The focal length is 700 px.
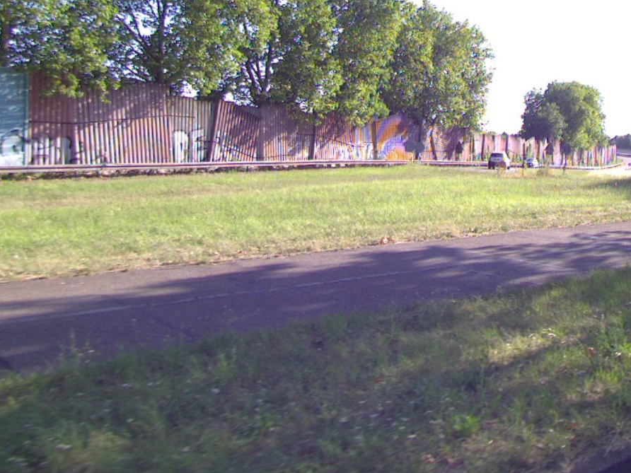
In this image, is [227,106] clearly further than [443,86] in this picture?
No

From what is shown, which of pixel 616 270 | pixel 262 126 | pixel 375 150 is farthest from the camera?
pixel 375 150

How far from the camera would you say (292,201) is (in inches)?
738

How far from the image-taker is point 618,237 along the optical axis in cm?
1168

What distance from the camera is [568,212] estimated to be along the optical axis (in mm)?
15889

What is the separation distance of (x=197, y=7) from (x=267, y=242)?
1279 inches

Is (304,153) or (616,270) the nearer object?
(616,270)

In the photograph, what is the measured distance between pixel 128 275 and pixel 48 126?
93.6 ft

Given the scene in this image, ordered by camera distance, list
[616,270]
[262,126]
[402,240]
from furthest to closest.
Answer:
[262,126]
[402,240]
[616,270]

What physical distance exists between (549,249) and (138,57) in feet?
119

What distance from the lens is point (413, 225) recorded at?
43.0 ft

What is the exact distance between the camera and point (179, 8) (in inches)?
1584

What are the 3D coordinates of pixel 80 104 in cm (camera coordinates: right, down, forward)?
(-1130, -624, 3578)

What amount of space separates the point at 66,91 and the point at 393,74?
125 feet

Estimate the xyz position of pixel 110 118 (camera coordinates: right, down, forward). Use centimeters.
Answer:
(-1032, -587, 3740)

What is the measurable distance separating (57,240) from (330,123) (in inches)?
1815

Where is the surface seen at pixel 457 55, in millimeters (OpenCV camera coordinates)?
(14451, -17810, 69579)

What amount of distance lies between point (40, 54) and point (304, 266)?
2676 centimetres

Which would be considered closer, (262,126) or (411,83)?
(262,126)

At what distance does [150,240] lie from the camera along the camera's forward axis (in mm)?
11193

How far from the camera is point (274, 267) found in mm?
9026

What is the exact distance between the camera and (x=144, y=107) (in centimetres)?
3927

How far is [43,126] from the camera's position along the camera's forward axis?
34.5 meters
